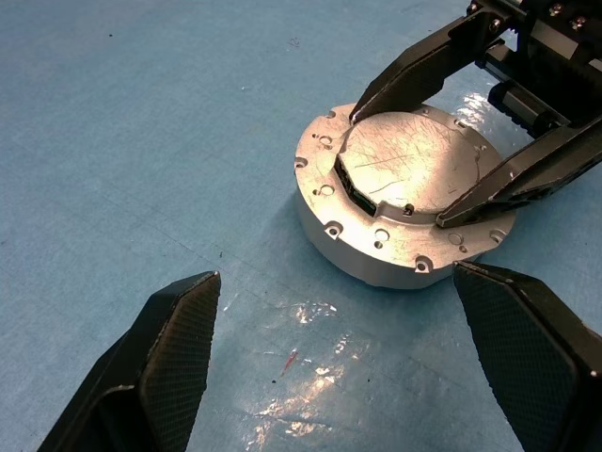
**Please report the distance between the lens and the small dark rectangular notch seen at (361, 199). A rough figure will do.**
14 cm

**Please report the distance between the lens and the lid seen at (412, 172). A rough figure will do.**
14 cm

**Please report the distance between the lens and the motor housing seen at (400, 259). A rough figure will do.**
13 cm

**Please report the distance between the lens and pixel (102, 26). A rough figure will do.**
28 cm

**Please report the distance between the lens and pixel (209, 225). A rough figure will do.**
18 cm

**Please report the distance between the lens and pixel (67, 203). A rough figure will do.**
19 cm

